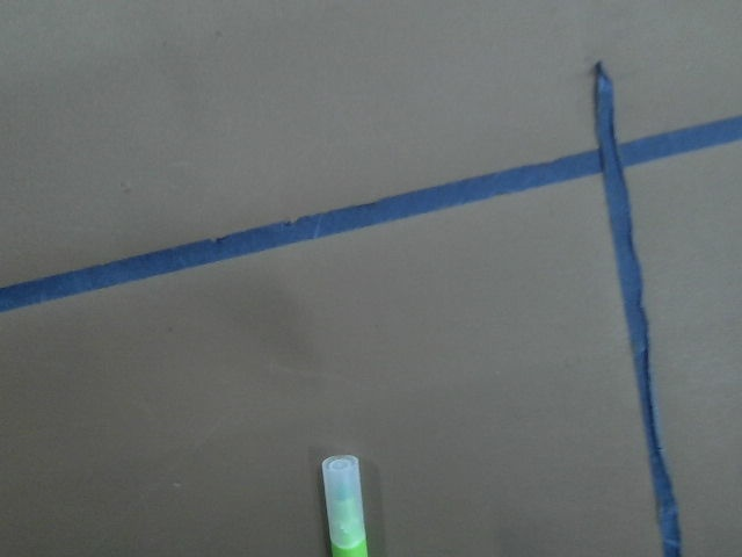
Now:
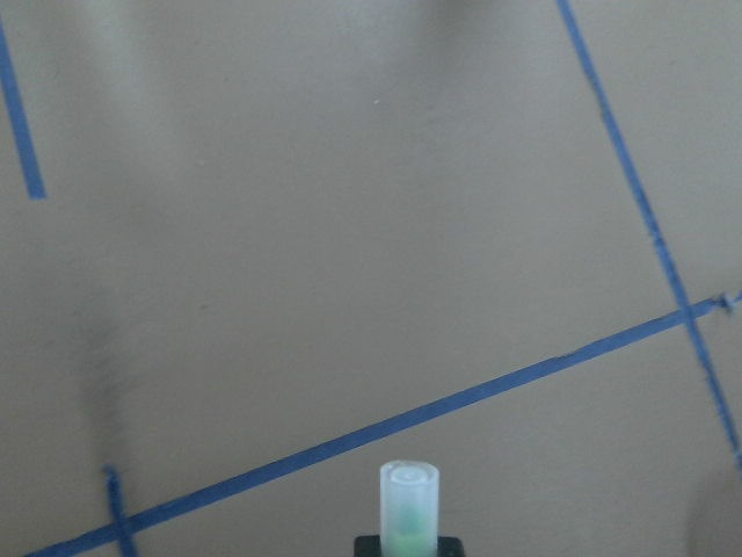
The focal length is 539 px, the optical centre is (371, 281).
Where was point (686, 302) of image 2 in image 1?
out of view
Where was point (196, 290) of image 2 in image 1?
out of view
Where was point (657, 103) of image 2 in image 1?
out of view
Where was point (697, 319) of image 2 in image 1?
out of view
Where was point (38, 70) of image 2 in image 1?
out of view
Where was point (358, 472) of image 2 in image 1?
out of view
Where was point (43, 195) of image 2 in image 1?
out of view
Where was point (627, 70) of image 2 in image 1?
out of view
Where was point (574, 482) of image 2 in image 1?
out of view
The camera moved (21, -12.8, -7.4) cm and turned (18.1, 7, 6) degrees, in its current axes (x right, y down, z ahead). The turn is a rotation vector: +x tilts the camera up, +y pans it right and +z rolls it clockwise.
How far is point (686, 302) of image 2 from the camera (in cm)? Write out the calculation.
Match in image 1: out of view, so can't triangulate
Depth by eye ≈ 39.8 cm
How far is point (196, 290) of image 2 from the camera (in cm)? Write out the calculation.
Match in image 1: out of view, so can't triangulate
Depth by eye ≈ 34.4 cm
